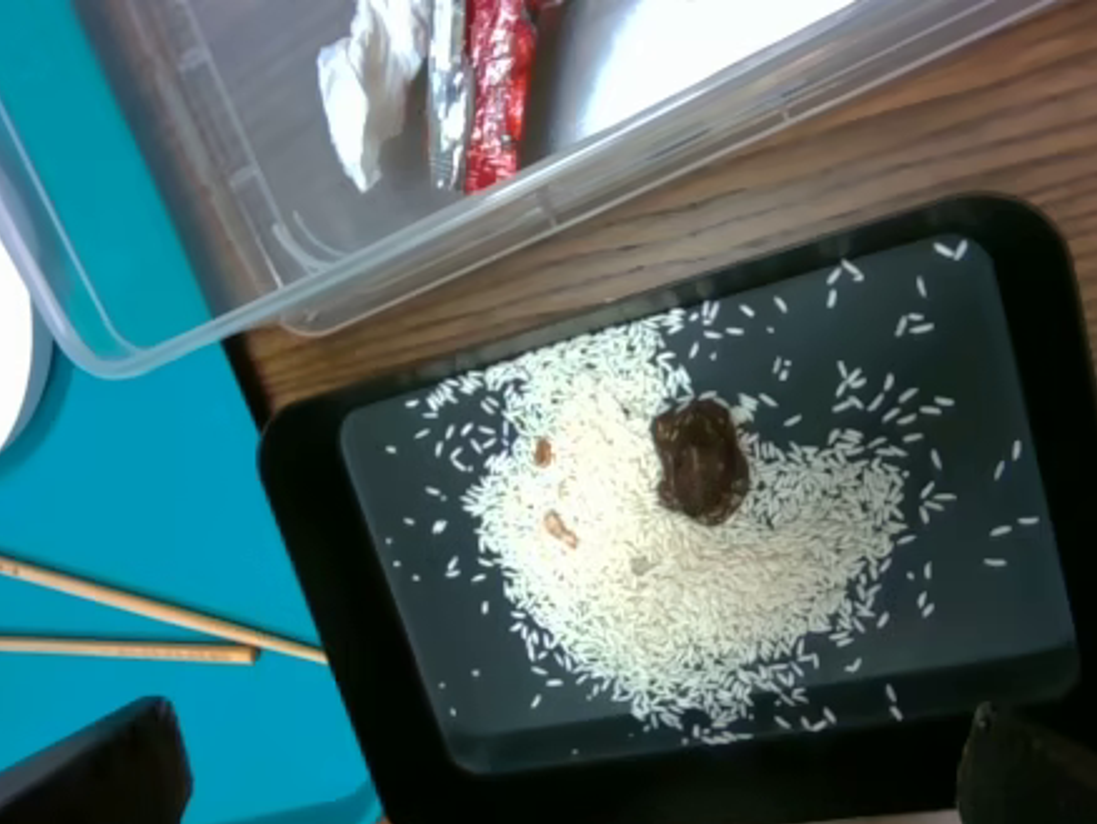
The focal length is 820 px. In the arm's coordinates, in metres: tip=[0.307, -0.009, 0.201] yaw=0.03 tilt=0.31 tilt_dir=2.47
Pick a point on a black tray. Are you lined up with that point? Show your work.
Black tray: at (507, 775)
Where the gripper would land: (708, 416)
Error right in the image ≈ -0.079 m
Error up in the image ≈ -0.161 m
Image right, in the arm's axes = (cos(yaw), sin(yaw)) = (cos(0.03), sin(0.03)) = (1.000, 0.030)
Image up, in the arm's axes = (-sin(yaw), cos(yaw)) = (-0.030, 1.000)
Move = error right × image right + error up × image up = -0.079 × (1.000, 0.030) + (-0.161) × (-0.030, 1.000) = (-0.074, -0.163) m
Target = tip + move = (0.307, -0.009) + (-0.074, -0.163) = (0.233, -0.172) m
Length of the move = √((-0.074)² + (-0.163)²) = 0.179 m
Lined up (within 0.02 m)? 0.179 ≥ 0.02, so no
